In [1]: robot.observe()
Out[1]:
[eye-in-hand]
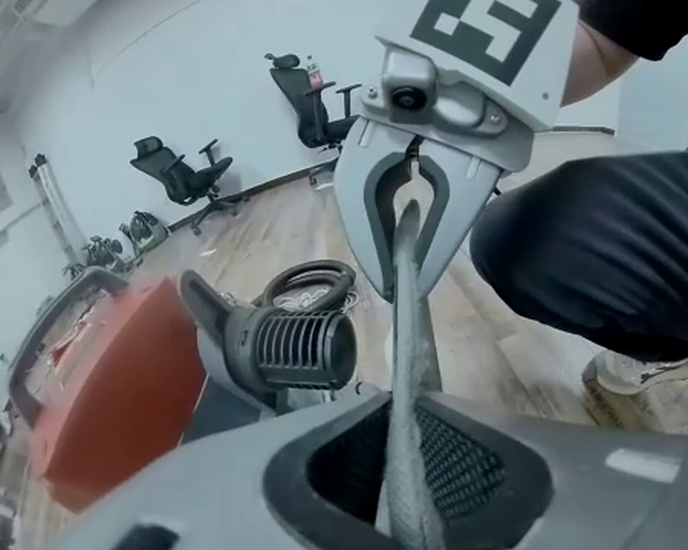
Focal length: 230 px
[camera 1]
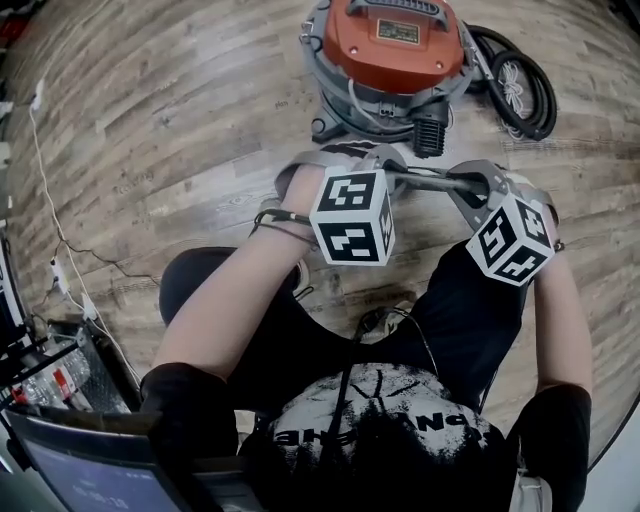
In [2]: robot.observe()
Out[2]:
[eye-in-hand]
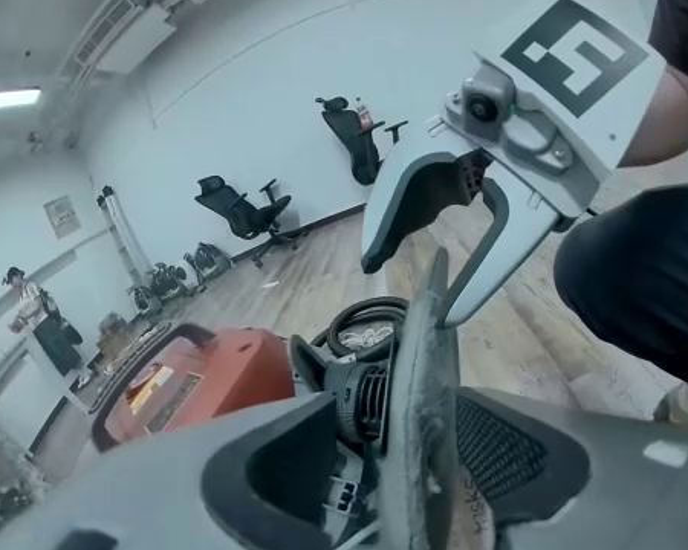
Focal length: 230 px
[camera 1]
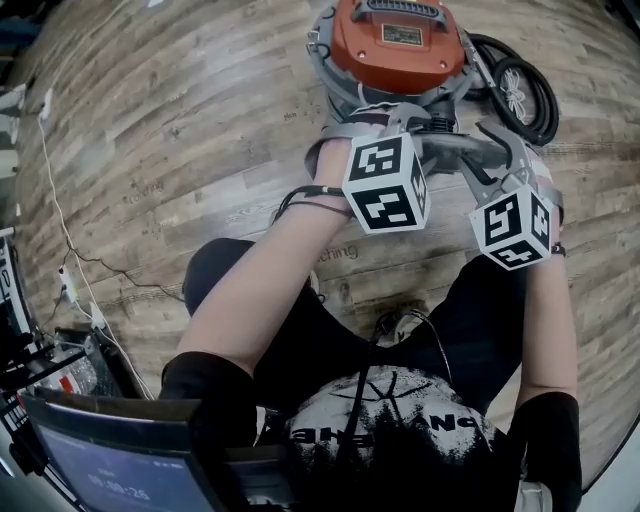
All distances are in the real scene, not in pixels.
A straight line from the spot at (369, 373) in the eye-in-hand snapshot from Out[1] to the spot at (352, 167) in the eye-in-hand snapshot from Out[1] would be 19.0 in long.
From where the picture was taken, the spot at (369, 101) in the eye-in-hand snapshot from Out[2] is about 82.4 in away.
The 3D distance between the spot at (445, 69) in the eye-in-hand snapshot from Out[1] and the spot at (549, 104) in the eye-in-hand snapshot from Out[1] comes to 2.1 in.
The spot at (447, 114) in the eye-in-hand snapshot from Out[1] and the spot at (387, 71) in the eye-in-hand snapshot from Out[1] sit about 1.5 in from each other.
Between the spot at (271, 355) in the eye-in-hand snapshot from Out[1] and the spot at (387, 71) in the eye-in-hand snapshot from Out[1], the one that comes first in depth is the spot at (387, 71) in the eye-in-hand snapshot from Out[1].
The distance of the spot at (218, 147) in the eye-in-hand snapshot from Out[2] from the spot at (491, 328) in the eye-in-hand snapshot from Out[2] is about 126.8 in.
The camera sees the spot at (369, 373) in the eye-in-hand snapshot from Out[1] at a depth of 20.2 in.
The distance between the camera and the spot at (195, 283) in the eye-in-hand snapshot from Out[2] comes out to 121.4 in.
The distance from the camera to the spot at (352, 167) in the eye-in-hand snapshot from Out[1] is 5.3 in.
